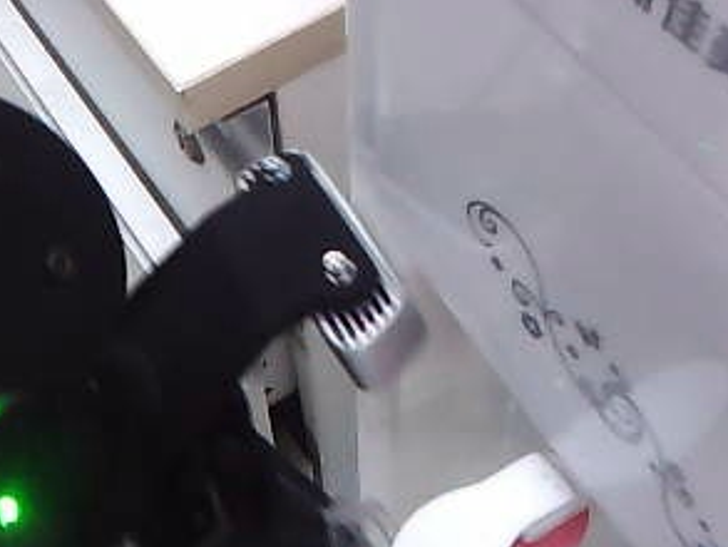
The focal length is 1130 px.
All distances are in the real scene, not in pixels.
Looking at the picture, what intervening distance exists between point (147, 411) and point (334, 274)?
0.193 feet

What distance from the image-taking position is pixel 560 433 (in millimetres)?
256

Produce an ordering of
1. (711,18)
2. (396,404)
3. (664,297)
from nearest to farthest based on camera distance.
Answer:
(711,18)
(664,297)
(396,404)

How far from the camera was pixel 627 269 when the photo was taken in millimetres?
201

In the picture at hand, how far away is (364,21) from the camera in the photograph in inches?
9.77

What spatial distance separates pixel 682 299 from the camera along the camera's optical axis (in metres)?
0.191

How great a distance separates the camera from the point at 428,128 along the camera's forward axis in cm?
24.3

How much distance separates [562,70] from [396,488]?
0.867 ft

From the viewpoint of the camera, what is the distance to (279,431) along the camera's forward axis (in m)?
0.674

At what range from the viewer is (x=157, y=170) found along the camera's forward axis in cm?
59.2

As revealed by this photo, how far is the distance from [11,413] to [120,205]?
1.235ft

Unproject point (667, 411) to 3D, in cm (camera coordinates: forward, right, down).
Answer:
(21.2, 5.4, 2.5)

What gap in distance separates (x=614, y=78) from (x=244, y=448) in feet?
0.519

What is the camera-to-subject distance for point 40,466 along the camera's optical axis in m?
0.262

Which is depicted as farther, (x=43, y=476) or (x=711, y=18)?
(x=43, y=476)

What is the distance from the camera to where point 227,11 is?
0.426 meters

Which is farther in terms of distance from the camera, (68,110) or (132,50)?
(68,110)

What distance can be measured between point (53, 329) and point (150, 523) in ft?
0.307

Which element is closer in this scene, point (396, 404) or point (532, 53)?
point (532, 53)

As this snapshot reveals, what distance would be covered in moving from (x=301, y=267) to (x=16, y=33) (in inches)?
19.49

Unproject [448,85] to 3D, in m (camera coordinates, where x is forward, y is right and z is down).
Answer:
(0.227, 0.016, -0.037)

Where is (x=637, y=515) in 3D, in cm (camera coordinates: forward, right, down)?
(24.2, 5.6, 5.0)

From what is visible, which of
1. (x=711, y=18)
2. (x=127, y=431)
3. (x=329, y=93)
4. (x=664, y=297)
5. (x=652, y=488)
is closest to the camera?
(x=711, y=18)
